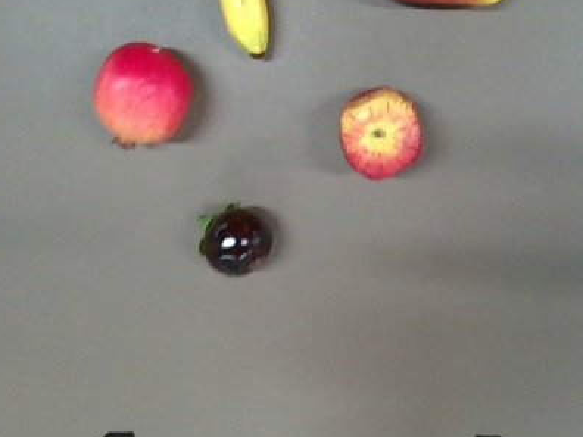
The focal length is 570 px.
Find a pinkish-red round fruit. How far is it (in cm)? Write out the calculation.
Location: (145, 89)
Edges: (124, 145), (157, 46)
Span in the image = √((157 − 124)² + (145 − 46)²) = 104 px
Real span ≈ 8.4 cm
Depth = focal length × real span / span in the image = 570 × 8.4 / 104 = 46.0 cm
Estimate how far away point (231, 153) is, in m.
0.508
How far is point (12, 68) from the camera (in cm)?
49.3
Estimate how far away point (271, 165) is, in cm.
51.0
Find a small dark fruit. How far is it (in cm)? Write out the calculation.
Location: (236, 243)
Edges: (235, 205), (235, 275)
Span in the image = 275 − 205 = 70 px
Real span ≈ 6.1 cm
Depth = focal length × real span / span in the image = 570 × 6.1 / 70 = 49.7 cm
